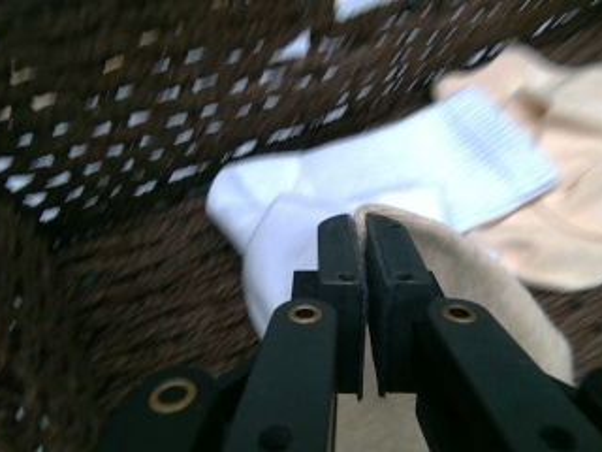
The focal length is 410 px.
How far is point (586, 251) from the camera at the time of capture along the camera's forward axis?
17.2 centimetres

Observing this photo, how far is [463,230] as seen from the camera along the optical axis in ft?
0.575

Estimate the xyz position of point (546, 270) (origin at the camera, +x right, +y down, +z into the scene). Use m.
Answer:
(0.105, 0.019, 0.169)

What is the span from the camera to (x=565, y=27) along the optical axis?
0.251 meters

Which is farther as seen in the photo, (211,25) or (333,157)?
(333,157)

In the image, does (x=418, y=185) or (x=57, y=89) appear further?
(x=418, y=185)

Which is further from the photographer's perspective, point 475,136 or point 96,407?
point 475,136

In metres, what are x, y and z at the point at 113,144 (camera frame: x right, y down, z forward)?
(-0.073, -0.032, 0.163)

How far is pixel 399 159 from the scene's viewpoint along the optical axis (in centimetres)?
19.6

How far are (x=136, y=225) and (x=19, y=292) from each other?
0.066 meters

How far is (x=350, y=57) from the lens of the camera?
0.601 feet

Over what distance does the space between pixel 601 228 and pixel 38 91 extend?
0.746 feet

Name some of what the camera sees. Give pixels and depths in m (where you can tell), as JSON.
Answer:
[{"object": "beige sock", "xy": [471, 283]}, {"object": "white sock", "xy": [369, 177], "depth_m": 0.192}]

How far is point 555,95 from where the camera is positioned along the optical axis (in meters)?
0.190

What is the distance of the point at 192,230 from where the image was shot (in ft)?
0.617

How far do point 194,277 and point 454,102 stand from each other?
154 mm

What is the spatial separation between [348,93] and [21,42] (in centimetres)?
13.3

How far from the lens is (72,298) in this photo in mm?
170
